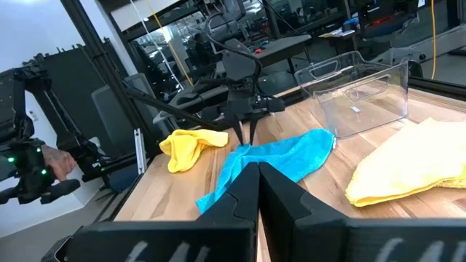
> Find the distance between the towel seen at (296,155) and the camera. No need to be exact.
About 0.45 m.
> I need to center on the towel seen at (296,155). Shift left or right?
For the towel seen at (296,155), it's right.
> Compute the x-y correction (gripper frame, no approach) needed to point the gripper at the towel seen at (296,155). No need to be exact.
Move 0.10 m to the right and 0.14 m down.
